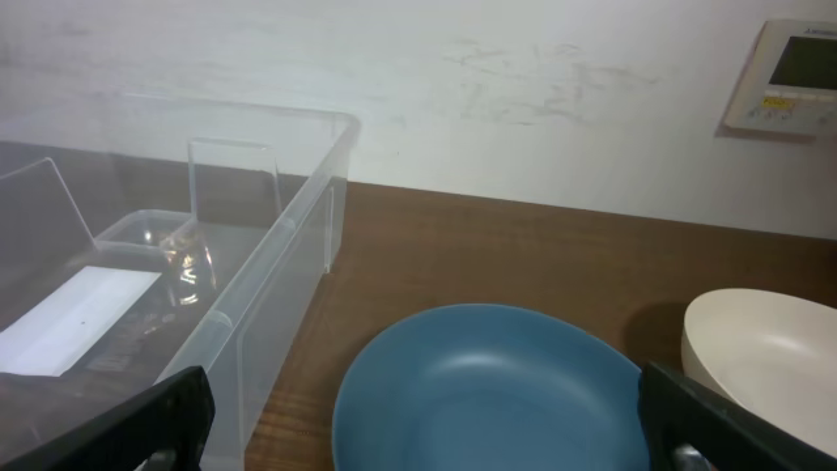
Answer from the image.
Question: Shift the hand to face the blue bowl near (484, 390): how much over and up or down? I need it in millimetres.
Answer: Right 50 millimetres and down 162 millimetres.

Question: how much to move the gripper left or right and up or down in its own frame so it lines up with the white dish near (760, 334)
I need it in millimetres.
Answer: Right 309 millimetres and down 167 millimetres.

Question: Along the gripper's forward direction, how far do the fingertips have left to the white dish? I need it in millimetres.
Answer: Roughly 237 millimetres.

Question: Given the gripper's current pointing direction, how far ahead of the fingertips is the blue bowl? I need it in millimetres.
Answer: Roughly 163 millimetres.

